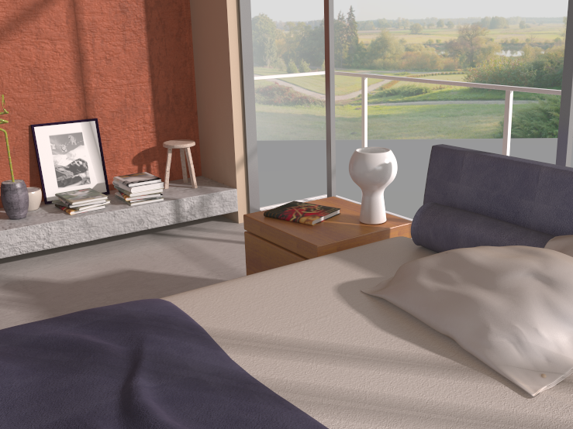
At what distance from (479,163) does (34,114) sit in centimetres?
331

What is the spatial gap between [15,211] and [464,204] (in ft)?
9.88

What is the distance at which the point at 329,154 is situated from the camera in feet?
14.2

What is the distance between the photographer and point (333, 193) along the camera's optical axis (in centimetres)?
440

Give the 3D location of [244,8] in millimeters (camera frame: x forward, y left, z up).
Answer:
(4853, 293, 1452)

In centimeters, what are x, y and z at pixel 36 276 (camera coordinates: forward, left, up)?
(429, 153, -38)

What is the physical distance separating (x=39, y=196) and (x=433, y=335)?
345 centimetres

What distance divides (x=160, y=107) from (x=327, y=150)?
1613 millimetres

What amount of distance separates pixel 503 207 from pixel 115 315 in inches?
58.3

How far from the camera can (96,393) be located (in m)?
1.74

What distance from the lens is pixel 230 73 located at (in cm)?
493

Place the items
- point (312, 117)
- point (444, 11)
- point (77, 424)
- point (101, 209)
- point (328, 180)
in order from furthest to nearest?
1. point (312, 117)
2. point (444, 11)
3. point (101, 209)
4. point (328, 180)
5. point (77, 424)

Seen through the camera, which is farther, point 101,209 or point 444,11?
point 444,11

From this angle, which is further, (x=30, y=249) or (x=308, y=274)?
(x=30, y=249)

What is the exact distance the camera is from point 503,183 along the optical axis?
2.62 metres

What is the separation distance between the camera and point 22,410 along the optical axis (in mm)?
1698

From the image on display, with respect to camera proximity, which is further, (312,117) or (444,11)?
(312,117)

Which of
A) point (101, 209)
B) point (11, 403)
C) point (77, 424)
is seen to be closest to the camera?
point (77, 424)

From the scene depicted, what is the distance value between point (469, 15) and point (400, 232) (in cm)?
1909

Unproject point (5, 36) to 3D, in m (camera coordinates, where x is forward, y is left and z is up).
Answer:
(4.62, 1.85, 1.17)

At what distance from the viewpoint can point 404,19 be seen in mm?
20795

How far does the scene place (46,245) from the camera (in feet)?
14.7

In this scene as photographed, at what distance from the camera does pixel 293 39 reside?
21316 mm
